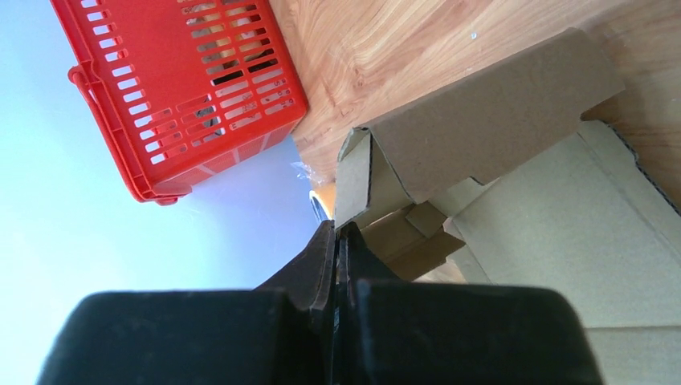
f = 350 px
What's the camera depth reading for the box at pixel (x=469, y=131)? 10.0cm.
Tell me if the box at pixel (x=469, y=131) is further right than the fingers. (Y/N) Y
